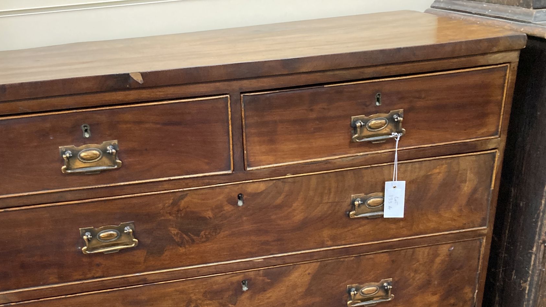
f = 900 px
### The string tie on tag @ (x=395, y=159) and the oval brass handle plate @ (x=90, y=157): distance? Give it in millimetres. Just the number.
554

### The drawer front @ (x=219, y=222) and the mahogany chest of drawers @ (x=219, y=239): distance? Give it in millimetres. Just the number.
34

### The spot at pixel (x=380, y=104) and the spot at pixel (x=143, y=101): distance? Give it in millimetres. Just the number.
425

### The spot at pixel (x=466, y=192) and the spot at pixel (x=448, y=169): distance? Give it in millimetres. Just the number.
63

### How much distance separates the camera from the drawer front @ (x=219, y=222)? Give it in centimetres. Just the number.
164.8

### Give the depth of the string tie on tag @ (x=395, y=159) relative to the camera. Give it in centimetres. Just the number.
165.4

